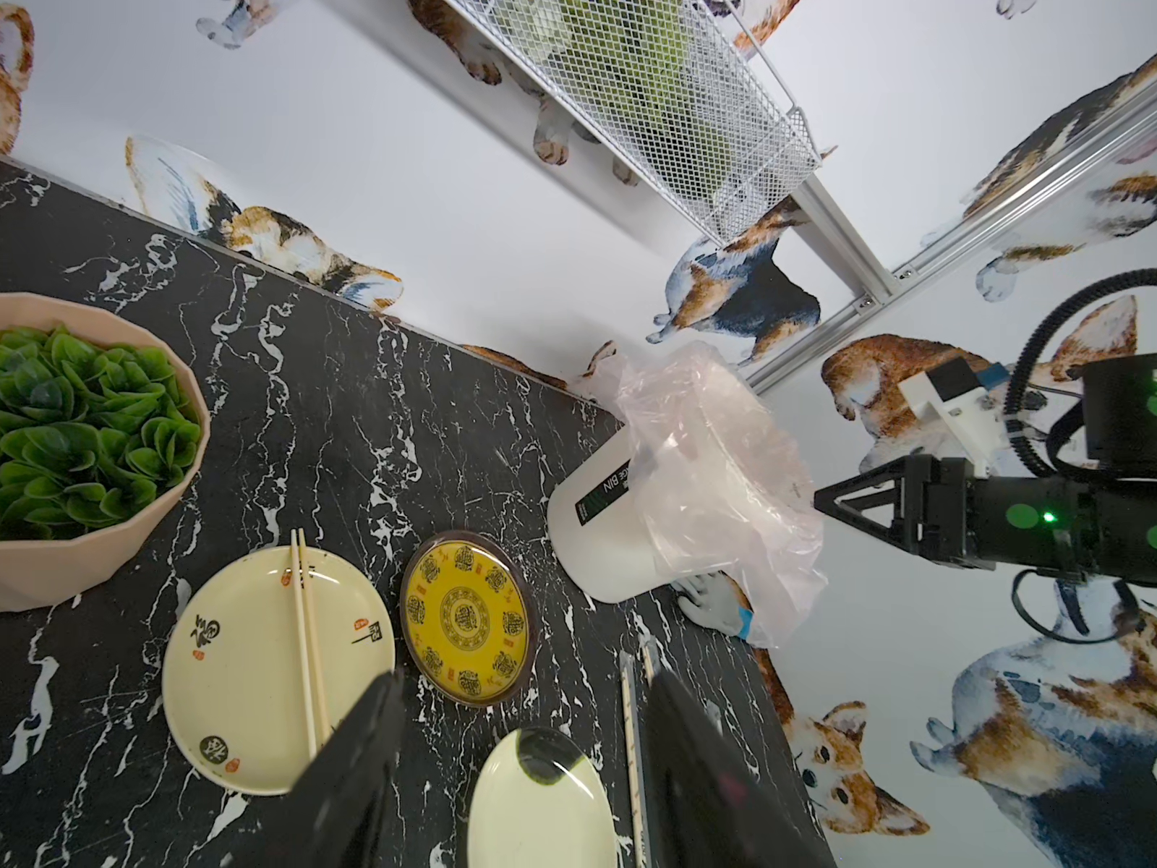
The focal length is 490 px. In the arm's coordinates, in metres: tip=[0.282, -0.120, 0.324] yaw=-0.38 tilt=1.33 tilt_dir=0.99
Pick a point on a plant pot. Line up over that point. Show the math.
Plant pot: pixel (20, 573)
Where the gripper would land: (171, 858)
Offset right in the image ≈ -0.118 m
Offset up in the image ≈ 0.083 m
Image right, in the arm's axes = (cos(yaw), sin(yaw)) = (cos(-0.38), sin(-0.38)) = (0.929, -0.371)
Image up, in the arm's axes = (-sin(yaw), cos(yaw)) = (0.371, 0.929)
Move = offset right · image right + offset up · image up = -0.118 · (0.929, -0.371) + 0.083 · (0.371, 0.929) = (-0.079, 0.121) m
Target = tip + move = (0.282, -0.120) + (-0.079, 0.121) = (0.203, 0.001) m
Distance to move = √((-0.079)² + 0.121²) = 0.145 m
Lined up before moving (within 0.02 m)? 0.145 ≥ 0.02, so no
